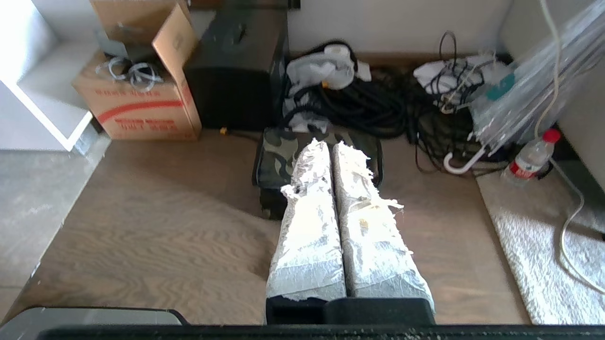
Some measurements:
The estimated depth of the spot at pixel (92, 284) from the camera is 0.743 m.
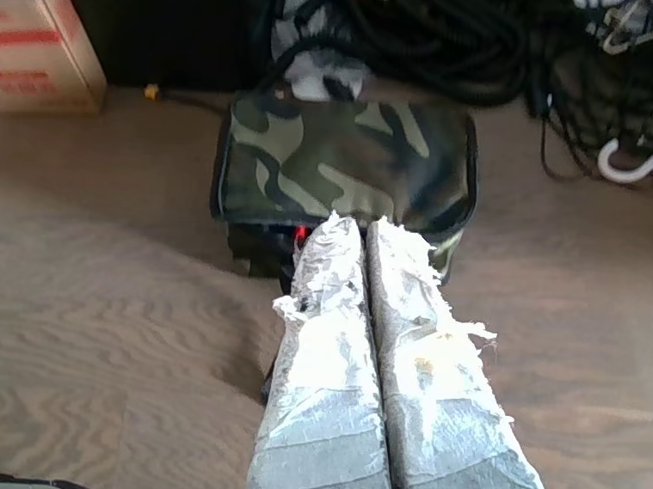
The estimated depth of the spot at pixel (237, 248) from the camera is 0.706 m.
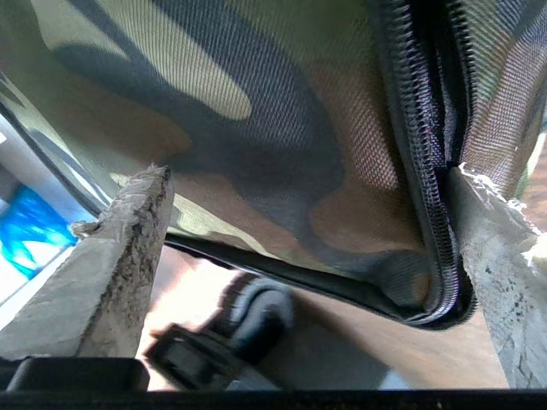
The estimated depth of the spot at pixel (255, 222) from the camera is 0.176 m.
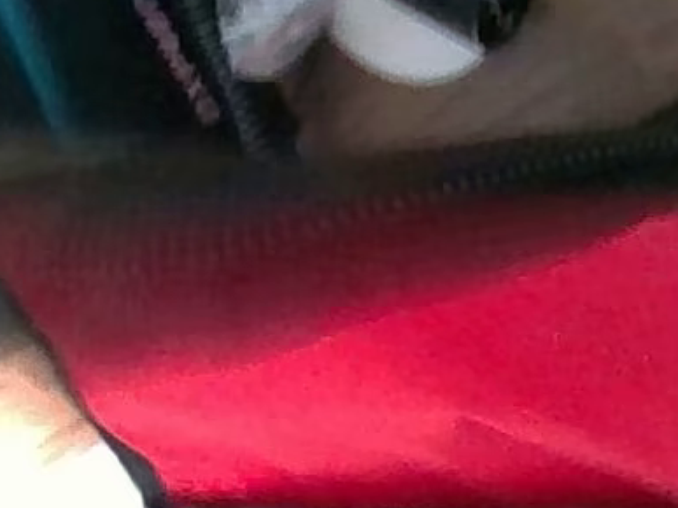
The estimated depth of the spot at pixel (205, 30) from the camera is 0.442 m.
